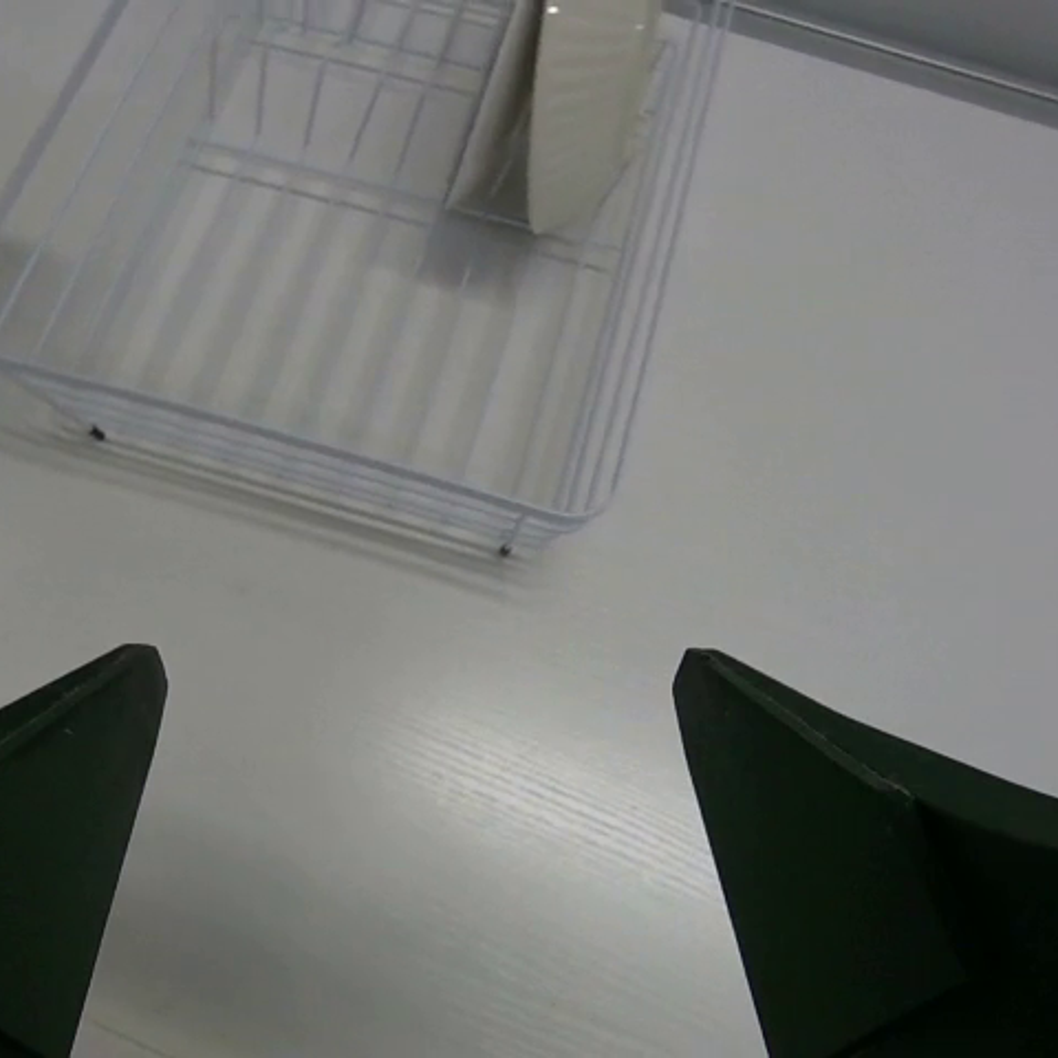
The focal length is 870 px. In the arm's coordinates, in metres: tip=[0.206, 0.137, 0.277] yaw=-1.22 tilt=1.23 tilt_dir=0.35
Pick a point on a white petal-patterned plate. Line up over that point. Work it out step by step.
White petal-patterned plate: pixel (598, 42)
Going straight down, the gripper lands at: (423, 801)
Gap right in the image ≈ 0.079 m
Gap up in the image ≈ 0.300 m
Image right, in the arm's axes = (cos(yaw), sin(yaw)) = (cos(-1.22), sin(-1.22)) = (0.344, -0.939)
Image up, in the arm's axes = (-sin(yaw), cos(yaw)) = (0.939, 0.344)
Move = gap right × image right + gap up × image up = 0.079 × (0.344, -0.939) + 0.300 × (0.939, 0.344) = (0.309, 0.029) m
Target = tip + move = (0.206, 0.137) + (0.309, 0.029) = (0.515, 0.166) m
Distance to move = √(0.309² + 0.029²) = 0.310 m
Lined up already (within 0.02 m)? 0.310 ≥ 0.02, so no
